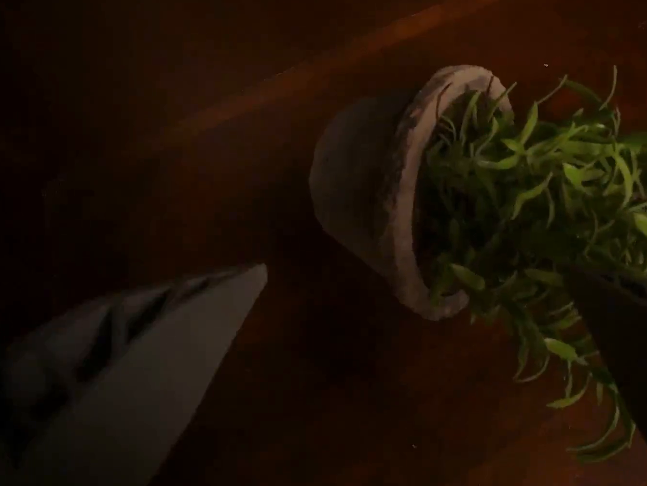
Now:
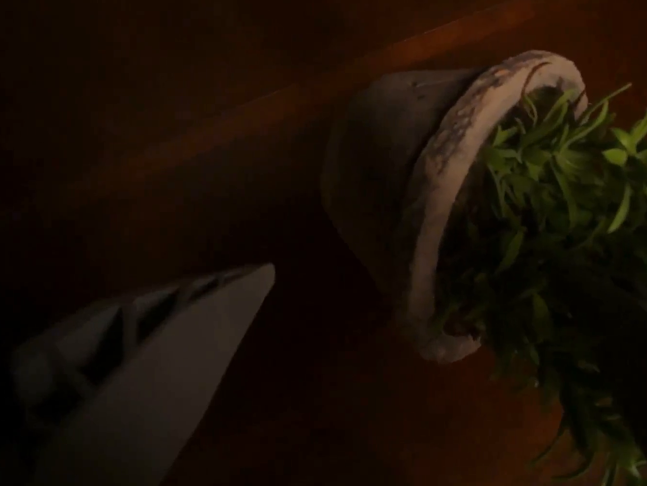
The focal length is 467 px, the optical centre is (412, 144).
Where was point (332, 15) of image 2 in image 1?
[333, 4]
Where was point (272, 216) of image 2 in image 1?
[292, 159]
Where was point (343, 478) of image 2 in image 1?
[345, 340]
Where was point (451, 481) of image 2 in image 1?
[425, 341]
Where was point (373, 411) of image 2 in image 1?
[367, 292]
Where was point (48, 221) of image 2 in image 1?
[117, 174]
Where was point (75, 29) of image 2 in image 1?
[141, 21]
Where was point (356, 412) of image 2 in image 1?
[355, 293]
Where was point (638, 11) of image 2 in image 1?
out of view
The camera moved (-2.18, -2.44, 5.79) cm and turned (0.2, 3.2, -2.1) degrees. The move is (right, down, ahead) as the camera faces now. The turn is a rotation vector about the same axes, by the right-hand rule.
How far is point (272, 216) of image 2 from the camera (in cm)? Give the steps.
In image 1: (292, 159)
Lens distortion: small
Corrected for the turn = (292, 159) rotated by (-0.2, -3.2, 2.1) degrees = (263, 156)
Shift in y = 156 - 216 = -60 px
Pixels from centre = 156 - 144 = 12 px
Depth = (focal length * move down - pixels from centre * move ahead) / shift = (467 * (-2.44) - 12 * 5.79) / (-60) = (-1139.48 - 69.48) / (-60) = -1208.96 / (-60) = 20.1 cm
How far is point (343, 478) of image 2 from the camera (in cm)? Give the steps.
In image 1: (345, 340)
Lens distortion: too large to triangulate
Depth: about 14.7 cm
